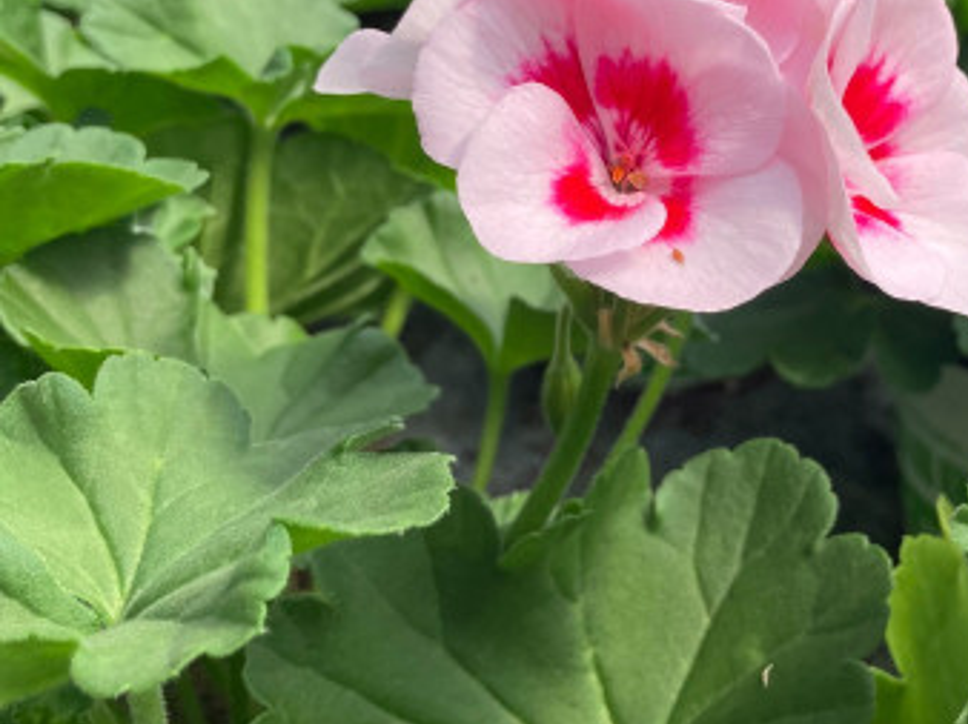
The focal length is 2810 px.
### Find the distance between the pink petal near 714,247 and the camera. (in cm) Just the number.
42.3

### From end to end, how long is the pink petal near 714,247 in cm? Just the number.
3.1

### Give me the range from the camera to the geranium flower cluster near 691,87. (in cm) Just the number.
43.2

